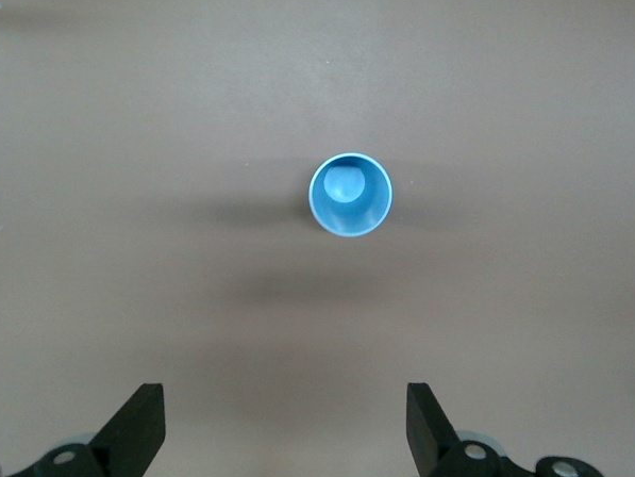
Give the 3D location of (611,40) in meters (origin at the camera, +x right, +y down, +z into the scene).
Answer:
(0.326, -0.219, 0.458)

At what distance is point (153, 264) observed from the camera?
51.7 cm

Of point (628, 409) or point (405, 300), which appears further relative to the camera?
point (628, 409)

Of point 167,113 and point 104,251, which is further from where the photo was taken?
point 104,251

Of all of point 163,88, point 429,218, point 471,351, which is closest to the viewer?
point 163,88

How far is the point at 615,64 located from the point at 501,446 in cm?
52.7

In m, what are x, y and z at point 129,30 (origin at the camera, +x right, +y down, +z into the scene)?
(-0.205, -0.227, 0.442)

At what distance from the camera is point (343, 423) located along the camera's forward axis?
589mm

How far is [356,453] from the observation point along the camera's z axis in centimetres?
60.4

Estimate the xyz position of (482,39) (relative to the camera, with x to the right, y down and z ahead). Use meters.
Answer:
(0.182, -0.220, 0.454)

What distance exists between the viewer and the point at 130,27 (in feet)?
1.448

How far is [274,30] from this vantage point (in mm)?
447

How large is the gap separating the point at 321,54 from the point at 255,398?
1.487ft

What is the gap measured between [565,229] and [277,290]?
1.219ft

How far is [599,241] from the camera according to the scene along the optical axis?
52.2 centimetres

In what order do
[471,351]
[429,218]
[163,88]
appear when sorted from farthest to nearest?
[471,351], [429,218], [163,88]

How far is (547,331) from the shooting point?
557 mm

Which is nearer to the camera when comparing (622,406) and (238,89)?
(238,89)

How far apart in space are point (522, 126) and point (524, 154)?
34 mm

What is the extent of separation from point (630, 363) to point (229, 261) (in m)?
0.568

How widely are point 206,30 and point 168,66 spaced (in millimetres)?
58

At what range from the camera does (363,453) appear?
1.983 feet

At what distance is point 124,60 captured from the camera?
450 millimetres
